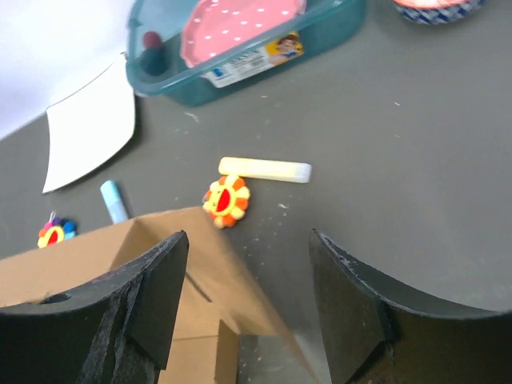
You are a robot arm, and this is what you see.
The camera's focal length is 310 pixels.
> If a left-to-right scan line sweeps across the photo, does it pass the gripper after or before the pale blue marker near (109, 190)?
after
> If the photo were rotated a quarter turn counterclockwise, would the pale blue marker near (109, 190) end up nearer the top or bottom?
bottom
